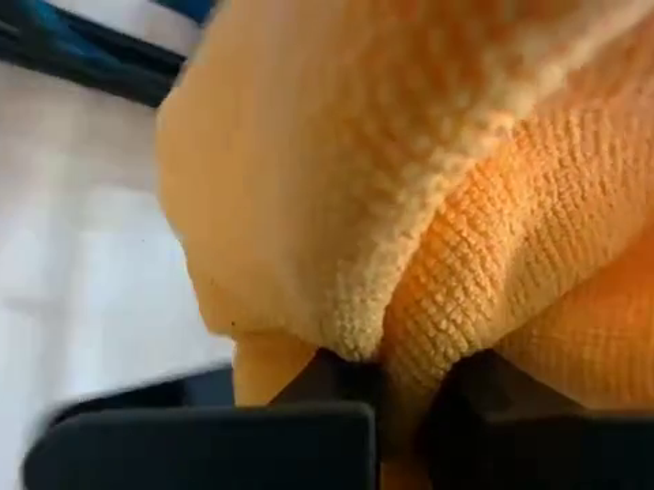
### From the camera, how far is point [459, 128]?
(A) 0.06 m (B) 0.17 m (C) 0.10 m (D) 0.04 m
(A)

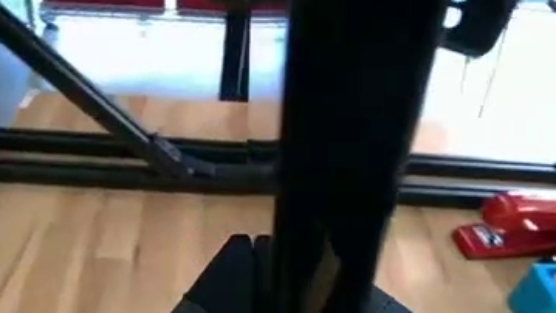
### From the camera, how far is point [508, 248]?
(A) 1.18 m (B) 0.79 m (C) 0.36 m (D) 0.53 m
(D)

